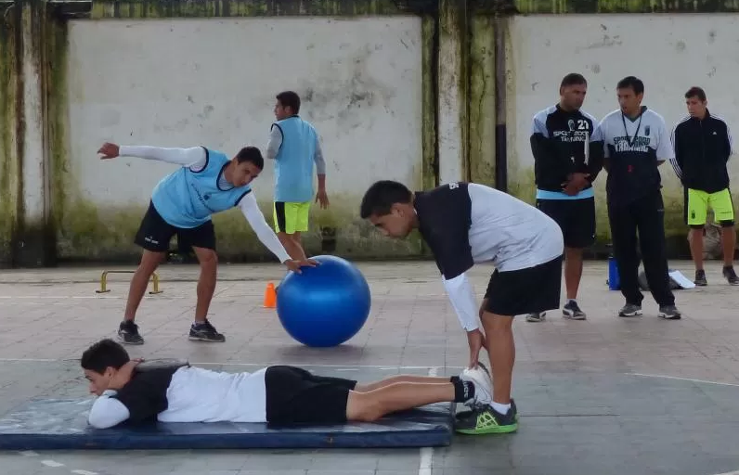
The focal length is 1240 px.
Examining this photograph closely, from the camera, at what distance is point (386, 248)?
1794 centimetres

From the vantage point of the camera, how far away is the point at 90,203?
18027mm

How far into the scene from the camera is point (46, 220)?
17818 mm

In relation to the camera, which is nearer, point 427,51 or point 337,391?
point 337,391

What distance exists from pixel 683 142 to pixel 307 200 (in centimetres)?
423

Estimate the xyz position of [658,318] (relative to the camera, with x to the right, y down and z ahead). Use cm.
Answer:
(252, 71, 1077)

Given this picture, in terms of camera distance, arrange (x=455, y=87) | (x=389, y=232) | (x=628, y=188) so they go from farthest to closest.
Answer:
(x=455, y=87) > (x=628, y=188) > (x=389, y=232)

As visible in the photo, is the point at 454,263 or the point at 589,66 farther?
the point at 589,66

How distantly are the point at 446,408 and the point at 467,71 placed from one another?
37.4 ft

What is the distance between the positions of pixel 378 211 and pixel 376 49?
11762 millimetres

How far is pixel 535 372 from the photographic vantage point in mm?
8262

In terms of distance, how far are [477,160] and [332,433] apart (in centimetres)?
1184

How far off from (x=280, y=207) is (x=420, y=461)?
6.76 m

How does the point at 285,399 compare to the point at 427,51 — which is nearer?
the point at 285,399

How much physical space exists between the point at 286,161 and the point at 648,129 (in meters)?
3.62

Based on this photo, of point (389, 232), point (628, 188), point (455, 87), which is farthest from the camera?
point (455, 87)

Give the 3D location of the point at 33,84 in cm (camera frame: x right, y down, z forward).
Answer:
(-473, -215, 1762)

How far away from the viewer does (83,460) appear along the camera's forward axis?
5959 millimetres

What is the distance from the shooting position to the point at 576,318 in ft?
35.5

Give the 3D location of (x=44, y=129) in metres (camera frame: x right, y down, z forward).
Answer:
(-4.60, -1.53, 17.69)

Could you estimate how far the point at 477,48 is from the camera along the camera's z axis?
57.4 ft

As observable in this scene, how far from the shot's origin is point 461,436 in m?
6.37

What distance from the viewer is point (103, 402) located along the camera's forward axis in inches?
247
